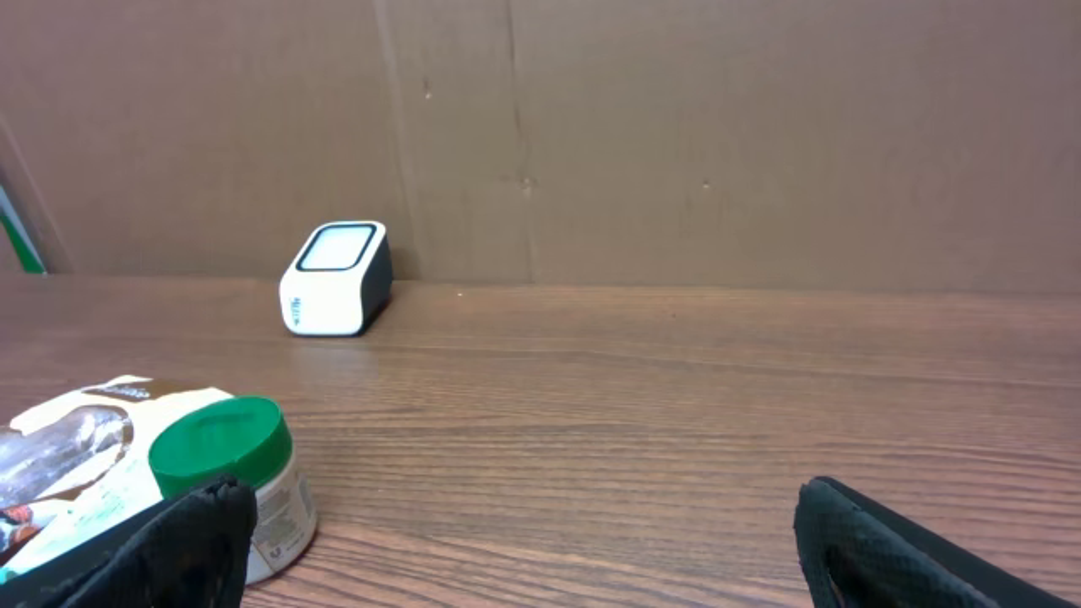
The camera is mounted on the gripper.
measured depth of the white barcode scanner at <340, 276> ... 551 millimeters
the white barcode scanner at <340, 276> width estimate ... 111 millimeters
